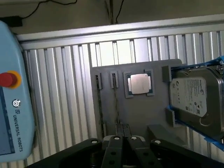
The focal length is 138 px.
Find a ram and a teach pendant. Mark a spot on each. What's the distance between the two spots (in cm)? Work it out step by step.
Ram: pixel (116, 103), depth ≈ 31.0 cm
Teach pendant: pixel (10, 104), depth ≈ 28.4 cm
Difference in the image plane ≈ 22.1 cm
Depth difference = 31.0 - 28.4 = 2.6 cm
Straight-line distance = √(difference in the image plane² + depth difference²) = √(22.1² + 2.6²) = 22.3 cm
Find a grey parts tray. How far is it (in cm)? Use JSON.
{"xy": [140, 115], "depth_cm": 31.3}
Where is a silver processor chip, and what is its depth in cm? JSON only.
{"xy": [139, 84], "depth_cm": 29.6}
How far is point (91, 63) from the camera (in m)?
0.319
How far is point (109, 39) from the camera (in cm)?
31.4
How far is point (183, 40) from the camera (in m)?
0.321
